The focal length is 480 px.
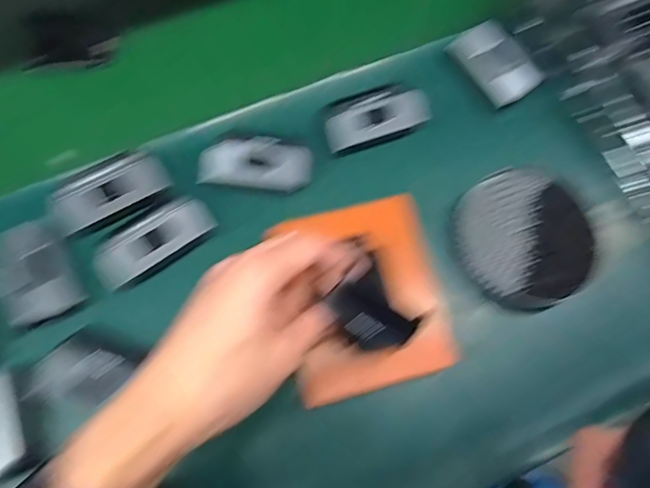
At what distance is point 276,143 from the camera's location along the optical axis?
1.282 ft

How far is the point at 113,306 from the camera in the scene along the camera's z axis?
37.6 cm

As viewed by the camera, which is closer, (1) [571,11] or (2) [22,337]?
(2) [22,337]

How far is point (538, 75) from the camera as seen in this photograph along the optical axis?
0.42 m

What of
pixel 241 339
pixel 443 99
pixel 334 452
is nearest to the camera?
pixel 241 339

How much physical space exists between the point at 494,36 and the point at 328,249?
0.27 m

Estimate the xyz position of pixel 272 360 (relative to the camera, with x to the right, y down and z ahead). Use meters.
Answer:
(-0.027, 0.060, 0.249)

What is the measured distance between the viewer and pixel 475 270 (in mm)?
393

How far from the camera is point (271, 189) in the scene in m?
0.39

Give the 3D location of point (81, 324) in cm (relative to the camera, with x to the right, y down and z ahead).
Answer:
(-18.5, 6.1, 36.9)

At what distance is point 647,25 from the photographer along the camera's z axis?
38.5 centimetres

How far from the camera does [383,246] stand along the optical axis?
0.37 m

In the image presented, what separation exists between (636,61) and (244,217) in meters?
0.35

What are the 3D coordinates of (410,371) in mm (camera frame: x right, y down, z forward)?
(62, 92, 344)

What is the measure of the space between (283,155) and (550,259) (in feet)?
0.77

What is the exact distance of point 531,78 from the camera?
1.365 feet

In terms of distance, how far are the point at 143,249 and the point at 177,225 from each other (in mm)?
31

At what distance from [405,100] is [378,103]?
24 mm

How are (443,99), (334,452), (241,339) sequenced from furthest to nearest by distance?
(443,99)
(334,452)
(241,339)

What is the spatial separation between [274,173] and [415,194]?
0.481 feet

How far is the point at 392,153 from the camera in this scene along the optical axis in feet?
1.49

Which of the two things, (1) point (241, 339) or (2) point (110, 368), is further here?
(2) point (110, 368)
